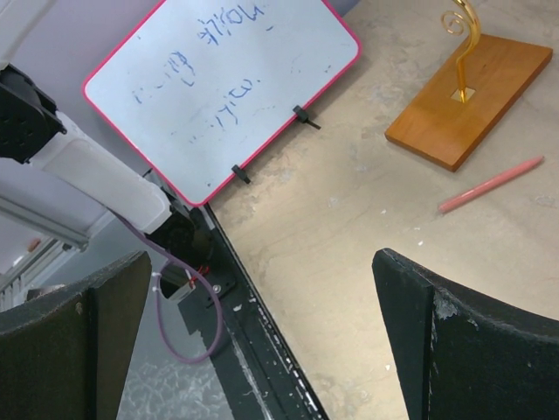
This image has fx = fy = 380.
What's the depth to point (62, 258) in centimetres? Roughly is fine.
~88 cm.
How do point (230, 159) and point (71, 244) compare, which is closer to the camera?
Point (230, 159).
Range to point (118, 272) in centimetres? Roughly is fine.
~12 cm.
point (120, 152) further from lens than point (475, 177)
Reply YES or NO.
YES.
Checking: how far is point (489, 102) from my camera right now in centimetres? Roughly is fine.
~53 cm.
